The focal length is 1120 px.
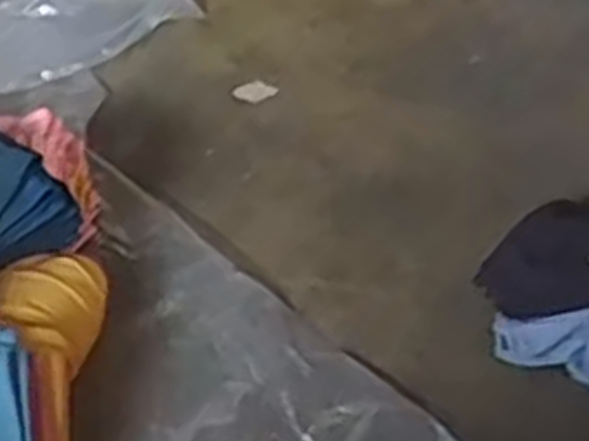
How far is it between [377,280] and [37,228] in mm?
410

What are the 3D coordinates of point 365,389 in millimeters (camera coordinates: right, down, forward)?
(75, 182, 1233)

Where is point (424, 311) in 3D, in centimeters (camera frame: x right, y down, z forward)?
(14.6, 10.3, 130.8)

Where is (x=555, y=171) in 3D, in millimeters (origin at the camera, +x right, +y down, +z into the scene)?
(347, -67, 1563)

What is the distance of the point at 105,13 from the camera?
5.309 feet

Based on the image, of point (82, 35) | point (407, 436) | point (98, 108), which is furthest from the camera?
point (82, 35)

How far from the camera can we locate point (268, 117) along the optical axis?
5.169 feet

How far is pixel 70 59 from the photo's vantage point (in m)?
1.642

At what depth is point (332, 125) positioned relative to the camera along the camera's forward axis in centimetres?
161.4

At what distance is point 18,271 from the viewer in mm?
1226

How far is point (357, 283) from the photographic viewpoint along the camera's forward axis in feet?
4.462

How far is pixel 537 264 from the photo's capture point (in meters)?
1.308

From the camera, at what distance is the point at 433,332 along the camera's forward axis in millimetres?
1296

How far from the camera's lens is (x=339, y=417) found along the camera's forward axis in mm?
1199

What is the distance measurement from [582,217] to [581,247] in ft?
0.108

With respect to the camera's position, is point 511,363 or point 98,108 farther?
point 98,108

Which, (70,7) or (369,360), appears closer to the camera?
(369,360)

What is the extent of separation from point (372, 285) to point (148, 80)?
434mm

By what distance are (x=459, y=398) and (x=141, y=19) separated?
707 millimetres

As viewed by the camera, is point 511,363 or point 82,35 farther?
point 82,35

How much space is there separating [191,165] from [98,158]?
124mm

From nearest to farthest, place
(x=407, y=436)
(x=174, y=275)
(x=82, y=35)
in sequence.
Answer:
(x=407, y=436) → (x=174, y=275) → (x=82, y=35)

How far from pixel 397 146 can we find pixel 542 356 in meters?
0.454
